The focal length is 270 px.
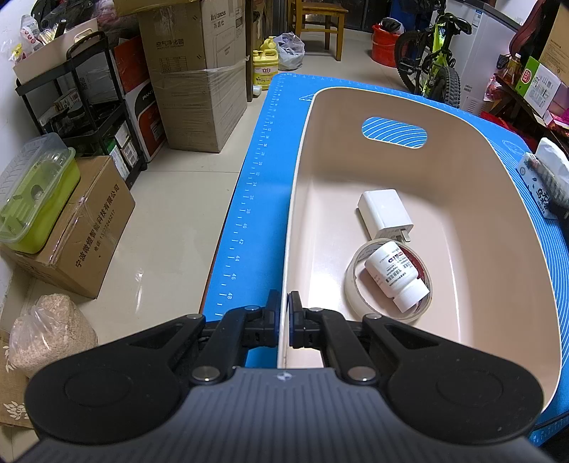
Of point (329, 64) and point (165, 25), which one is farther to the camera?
point (329, 64)

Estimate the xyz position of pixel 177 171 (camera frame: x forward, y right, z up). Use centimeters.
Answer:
(97.3, -42.1, 24.8)

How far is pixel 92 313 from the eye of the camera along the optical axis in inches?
24.88

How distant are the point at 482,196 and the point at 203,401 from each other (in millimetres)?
306

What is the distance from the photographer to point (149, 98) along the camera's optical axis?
84.5 cm

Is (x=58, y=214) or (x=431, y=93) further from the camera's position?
(x=431, y=93)

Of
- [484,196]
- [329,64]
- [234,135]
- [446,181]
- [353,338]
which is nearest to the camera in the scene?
[353,338]

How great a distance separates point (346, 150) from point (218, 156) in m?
0.83

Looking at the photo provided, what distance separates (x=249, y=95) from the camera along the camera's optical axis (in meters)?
1.23

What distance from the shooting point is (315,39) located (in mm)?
1984

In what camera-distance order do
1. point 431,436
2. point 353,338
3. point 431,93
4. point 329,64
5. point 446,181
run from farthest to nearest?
point 329,64 > point 431,93 > point 446,181 > point 353,338 > point 431,436

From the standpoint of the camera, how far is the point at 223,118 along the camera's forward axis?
973mm

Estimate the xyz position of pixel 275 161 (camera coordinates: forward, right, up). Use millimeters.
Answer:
(343, -13, 96)

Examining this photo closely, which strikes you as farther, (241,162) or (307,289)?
(241,162)

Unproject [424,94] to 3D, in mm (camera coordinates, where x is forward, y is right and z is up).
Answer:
(796, 522, 519)

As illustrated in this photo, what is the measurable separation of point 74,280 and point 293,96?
2.376ft

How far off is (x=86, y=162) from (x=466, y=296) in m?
1.00

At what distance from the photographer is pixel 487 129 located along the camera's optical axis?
0.47 meters

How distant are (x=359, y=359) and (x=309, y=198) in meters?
0.25

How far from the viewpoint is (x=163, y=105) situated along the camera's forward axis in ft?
2.84

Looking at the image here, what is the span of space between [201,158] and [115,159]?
0.35 m

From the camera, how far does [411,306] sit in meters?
0.21

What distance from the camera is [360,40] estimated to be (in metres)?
2.14
